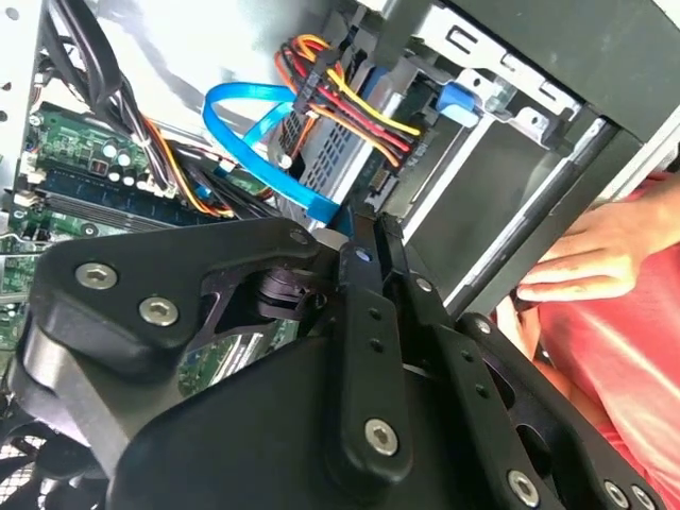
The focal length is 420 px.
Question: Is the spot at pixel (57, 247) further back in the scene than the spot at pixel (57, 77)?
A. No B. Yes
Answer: A

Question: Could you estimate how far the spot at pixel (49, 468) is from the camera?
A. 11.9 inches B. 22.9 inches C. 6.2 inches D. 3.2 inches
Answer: A

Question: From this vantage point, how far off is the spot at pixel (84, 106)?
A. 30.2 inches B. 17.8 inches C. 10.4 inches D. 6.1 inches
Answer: C

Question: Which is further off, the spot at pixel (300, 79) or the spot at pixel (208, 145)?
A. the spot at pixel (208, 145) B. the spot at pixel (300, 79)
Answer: A

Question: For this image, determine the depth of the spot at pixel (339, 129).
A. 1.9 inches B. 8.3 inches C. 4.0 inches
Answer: B

